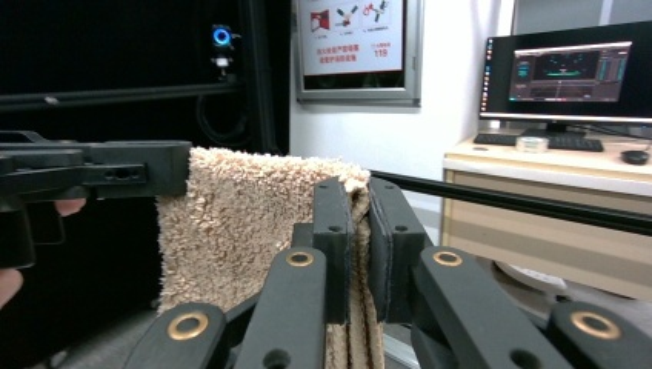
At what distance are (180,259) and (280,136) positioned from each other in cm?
134.7

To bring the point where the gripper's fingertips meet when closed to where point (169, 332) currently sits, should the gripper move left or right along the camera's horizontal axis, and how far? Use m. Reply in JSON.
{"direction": "left", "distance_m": 0.032}

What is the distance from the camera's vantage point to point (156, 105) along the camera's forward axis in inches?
49.50

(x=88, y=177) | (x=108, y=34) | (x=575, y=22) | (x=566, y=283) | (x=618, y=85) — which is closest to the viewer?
(x=88, y=177)

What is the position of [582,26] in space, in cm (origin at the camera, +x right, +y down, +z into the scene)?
(106.3, -65.2, 137.4)

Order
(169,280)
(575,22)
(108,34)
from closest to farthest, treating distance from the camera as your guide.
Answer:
(169,280), (108,34), (575,22)

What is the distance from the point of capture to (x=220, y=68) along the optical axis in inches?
54.21

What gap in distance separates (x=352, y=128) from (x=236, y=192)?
138.1cm

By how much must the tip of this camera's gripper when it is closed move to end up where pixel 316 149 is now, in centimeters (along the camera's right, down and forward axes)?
(-5.5, -17.7, 155.6)

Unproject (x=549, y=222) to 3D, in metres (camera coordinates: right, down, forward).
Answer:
(0.775, 0.131, 1.147)

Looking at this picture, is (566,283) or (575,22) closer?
(575,22)

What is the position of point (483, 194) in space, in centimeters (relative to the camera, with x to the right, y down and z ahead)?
(44.0, 2.9, 92.7)

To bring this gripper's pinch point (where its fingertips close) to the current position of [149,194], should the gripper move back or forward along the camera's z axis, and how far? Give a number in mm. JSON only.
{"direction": "forward", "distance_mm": 41}

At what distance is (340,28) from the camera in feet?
4.547

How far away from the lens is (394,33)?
4.110 ft

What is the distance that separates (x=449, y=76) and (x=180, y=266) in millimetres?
1255

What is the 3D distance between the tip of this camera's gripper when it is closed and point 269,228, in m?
0.052

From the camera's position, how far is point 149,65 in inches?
47.46

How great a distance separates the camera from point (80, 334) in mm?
1387

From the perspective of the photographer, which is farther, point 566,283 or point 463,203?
point 566,283

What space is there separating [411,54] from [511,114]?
1.906 ft

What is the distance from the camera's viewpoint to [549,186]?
107.5 cm

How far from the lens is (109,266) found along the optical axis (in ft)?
4.645

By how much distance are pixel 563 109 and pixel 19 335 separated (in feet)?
7.437

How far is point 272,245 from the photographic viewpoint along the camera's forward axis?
0.151m

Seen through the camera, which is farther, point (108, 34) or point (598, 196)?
point (108, 34)

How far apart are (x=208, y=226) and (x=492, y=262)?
6.436 ft
